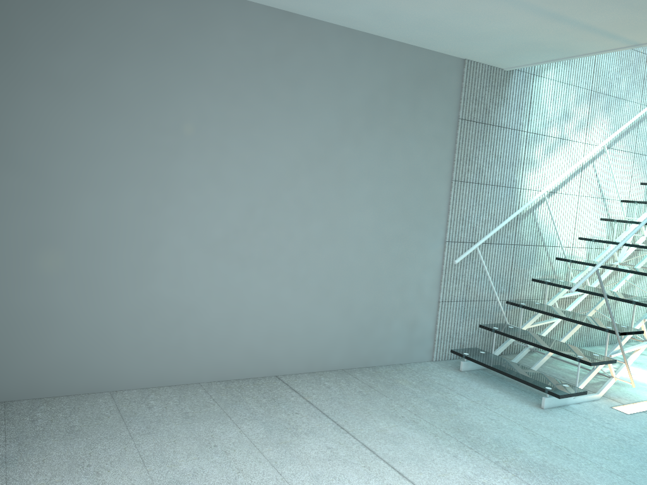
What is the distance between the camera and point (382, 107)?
3352 mm

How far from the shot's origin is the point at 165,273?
2.80 m

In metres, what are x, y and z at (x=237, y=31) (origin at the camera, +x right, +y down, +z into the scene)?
(-0.44, -0.98, 2.86)

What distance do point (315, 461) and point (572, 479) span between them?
1.04 metres

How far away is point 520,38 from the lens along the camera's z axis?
3.09 metres

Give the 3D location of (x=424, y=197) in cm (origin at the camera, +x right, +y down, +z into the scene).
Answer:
(65, -16, 358)

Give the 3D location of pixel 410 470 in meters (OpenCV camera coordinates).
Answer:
(0.34, 0.98, 2.21)

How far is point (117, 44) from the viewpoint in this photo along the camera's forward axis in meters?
2.59

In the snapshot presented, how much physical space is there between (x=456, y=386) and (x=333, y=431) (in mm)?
1059

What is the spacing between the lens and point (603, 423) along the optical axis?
291 cm

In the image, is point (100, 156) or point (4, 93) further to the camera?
point (100, 156)

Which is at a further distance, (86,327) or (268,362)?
(268,362)

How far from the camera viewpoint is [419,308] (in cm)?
365

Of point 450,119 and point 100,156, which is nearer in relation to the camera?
point 100,156

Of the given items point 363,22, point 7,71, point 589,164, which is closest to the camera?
point 7,71

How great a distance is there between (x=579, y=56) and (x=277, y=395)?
8.50 ft

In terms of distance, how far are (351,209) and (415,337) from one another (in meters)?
0.99

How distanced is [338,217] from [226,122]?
86 cm

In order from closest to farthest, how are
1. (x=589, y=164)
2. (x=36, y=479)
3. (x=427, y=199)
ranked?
1. (x=36, y=479)
2. (x=427, y=199)
3. (x=589, y=164)

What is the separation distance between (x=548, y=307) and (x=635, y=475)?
1.50 meters

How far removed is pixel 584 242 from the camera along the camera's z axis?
4.42 metres

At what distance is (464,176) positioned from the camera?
12.2 feet

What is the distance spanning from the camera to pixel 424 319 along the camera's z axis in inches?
145
